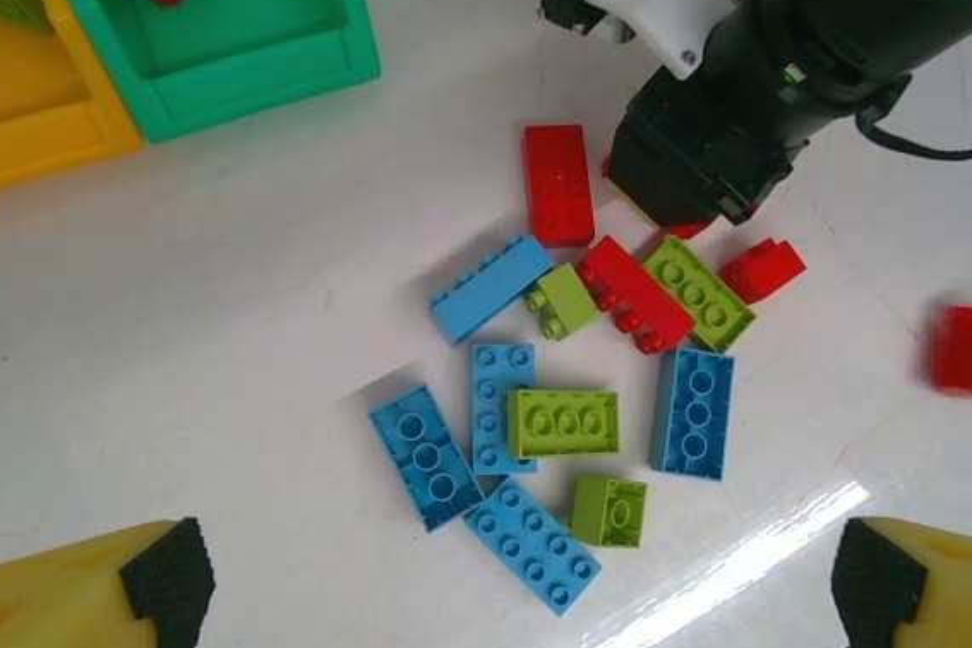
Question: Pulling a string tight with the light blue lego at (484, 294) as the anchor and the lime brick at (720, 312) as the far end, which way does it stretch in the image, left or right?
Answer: right

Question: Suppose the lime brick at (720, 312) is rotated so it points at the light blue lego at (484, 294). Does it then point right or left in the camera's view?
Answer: left

